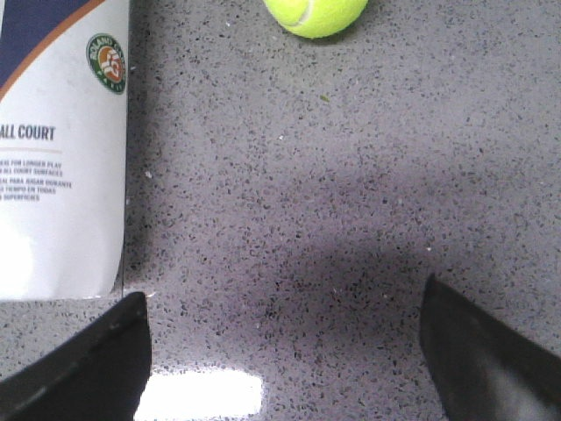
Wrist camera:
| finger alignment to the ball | 1 centimetre to the right, then 8 centimetres up |
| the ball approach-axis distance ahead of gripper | 17 centimetres |
